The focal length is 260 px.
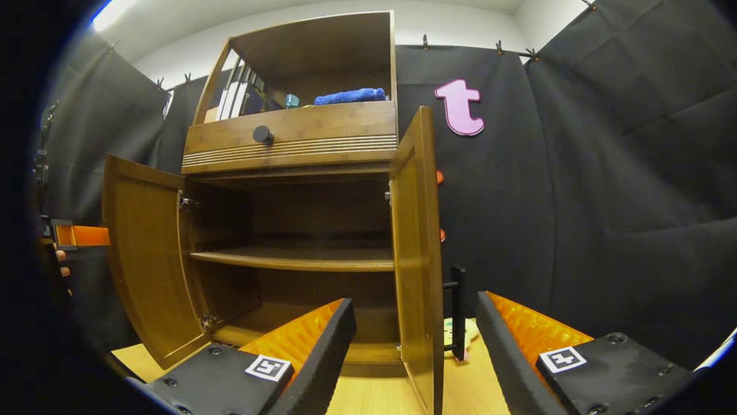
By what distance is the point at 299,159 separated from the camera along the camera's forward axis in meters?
0.532

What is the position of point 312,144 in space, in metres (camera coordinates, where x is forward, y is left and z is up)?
(0.535, 0.125, 0.153)

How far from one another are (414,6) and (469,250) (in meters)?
2.384

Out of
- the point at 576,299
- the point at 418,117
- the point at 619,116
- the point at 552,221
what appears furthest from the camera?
the point at 552,221

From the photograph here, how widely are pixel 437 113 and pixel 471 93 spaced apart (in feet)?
0.671

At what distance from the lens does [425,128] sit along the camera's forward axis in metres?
0.235

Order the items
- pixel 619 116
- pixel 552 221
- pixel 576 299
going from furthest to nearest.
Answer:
pixel 552 221, pixel 576 299, pixel 619 116

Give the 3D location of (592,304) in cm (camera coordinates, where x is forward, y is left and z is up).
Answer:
(61.1, -80.2, -44.0)

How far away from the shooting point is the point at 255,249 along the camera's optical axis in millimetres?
716

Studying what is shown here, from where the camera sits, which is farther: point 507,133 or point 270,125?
point 507,133

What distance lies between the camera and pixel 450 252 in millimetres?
974

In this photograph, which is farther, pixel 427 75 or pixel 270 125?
pixel 427 75

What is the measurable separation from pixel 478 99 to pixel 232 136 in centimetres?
99.6

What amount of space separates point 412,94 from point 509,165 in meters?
0.546

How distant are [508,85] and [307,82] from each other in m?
0.944

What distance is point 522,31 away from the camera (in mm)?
1501

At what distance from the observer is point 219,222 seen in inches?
27.95

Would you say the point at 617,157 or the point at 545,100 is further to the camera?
the point at 545,100

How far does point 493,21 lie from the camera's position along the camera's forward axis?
154.5 centimetres

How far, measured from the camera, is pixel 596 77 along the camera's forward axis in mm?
555

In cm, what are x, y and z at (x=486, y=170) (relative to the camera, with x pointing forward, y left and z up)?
(95.6, -48.0, 16.8)

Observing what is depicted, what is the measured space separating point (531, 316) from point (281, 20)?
2.780m

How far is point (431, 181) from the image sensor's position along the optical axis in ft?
0.751
